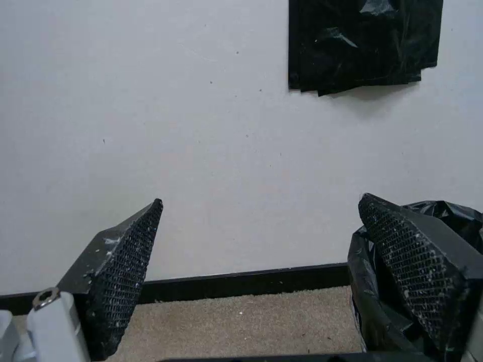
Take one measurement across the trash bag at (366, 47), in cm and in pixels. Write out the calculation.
Real size: about 30.9 cm
Endpoints: (289, 47), (438, 47)
Size in the image = 438 - 289 = 149 px
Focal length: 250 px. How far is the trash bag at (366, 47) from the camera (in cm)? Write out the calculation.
Distance from the camera = focal length * real size / size in the image = 250 * 30.9 / 149 = 51.8 cm
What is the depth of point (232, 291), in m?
0.669
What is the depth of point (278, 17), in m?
0.499
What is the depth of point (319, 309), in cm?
61.7
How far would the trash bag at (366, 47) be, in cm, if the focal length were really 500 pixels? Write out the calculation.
Distance from the camera = focal length * real size / size in the image = 500 * 30.9 / 149 = 103.7 cm
